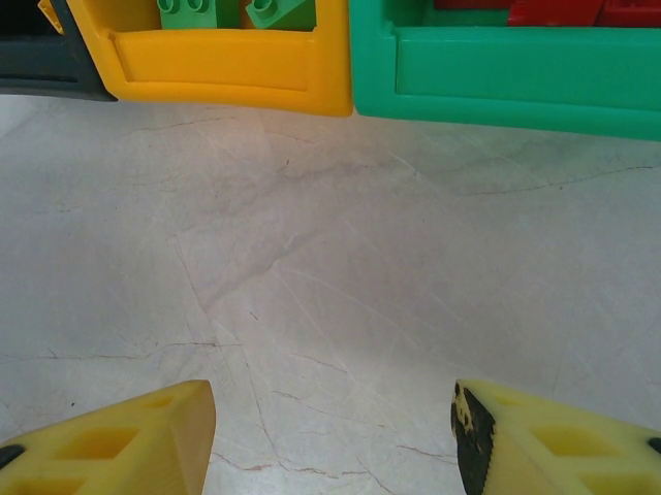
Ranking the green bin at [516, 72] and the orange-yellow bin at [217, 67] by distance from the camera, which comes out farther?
the orange-yellow bin
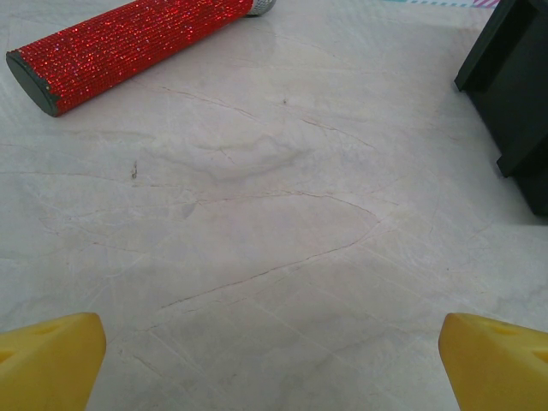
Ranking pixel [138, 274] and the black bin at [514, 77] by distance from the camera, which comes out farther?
the black bin at [514, 77]
